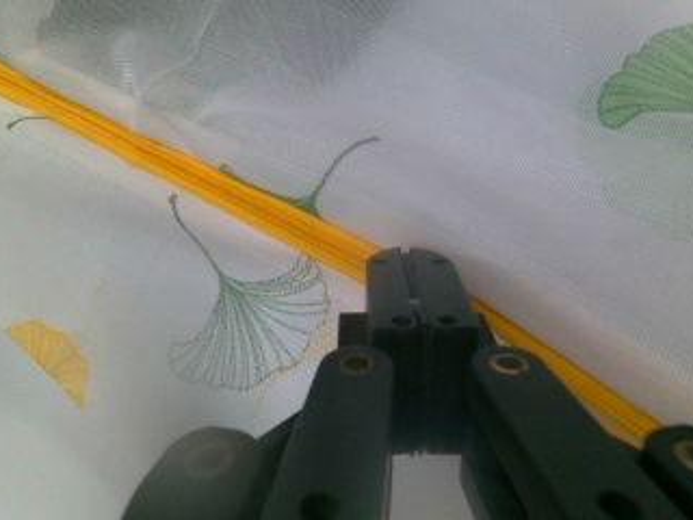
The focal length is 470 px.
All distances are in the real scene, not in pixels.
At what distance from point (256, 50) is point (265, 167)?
4.5 centimetres

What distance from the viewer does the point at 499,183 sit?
10.0 centimetres

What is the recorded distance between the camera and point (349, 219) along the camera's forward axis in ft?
0.419

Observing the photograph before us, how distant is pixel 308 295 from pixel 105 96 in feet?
0.399

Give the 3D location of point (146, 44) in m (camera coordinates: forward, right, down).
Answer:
(0.173, -0.073, -0.079)

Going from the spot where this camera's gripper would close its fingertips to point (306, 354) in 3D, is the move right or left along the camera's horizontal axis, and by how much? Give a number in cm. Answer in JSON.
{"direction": "left", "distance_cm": 2.4}

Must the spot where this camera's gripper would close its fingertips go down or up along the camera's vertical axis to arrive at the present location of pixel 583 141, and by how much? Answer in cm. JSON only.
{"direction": "up", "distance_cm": 3.7}

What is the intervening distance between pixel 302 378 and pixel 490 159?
0.239 ft

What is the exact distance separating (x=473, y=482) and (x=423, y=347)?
2.2 centimetres

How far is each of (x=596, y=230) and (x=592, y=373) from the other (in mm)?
28

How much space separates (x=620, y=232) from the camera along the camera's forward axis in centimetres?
8.8

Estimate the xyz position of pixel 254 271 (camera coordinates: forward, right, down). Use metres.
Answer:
(0.142, -0.027, 0.004)

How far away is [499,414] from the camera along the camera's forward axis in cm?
6.0

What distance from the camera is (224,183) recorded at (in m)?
0.157

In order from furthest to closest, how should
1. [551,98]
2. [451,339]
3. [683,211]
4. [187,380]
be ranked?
[187,380] > [551,98] > [683,211] > [451,339]

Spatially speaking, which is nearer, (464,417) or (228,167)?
(464,417)

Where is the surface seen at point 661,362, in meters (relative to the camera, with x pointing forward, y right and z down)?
(0.083, 0.057, 0.019)

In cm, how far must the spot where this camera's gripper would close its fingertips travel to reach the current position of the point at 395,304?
2.8

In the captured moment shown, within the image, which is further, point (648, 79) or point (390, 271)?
point (648, 79)

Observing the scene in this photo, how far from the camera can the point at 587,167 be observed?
0.382 ft

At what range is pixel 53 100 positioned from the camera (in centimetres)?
18.9

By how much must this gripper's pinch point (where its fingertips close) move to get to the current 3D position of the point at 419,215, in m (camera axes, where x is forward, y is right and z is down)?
(0.002, 0.004, -0.017)

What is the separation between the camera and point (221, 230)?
154 mm

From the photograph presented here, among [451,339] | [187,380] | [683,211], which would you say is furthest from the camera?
[187,380]

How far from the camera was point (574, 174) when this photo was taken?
0.111 m

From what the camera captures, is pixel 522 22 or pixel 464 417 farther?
pixel 522 22

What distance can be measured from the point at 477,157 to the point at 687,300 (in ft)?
0.181
